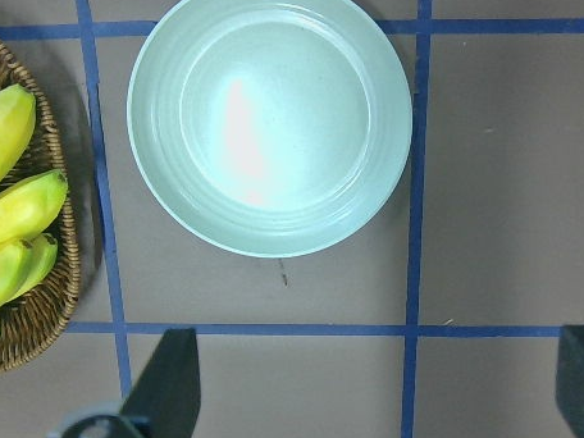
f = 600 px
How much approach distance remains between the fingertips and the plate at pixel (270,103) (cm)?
Around 28.6 centimeters to go.
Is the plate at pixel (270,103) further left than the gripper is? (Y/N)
Y
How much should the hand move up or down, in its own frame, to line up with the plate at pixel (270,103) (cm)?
The gripper should go 4.6 centimeters up.
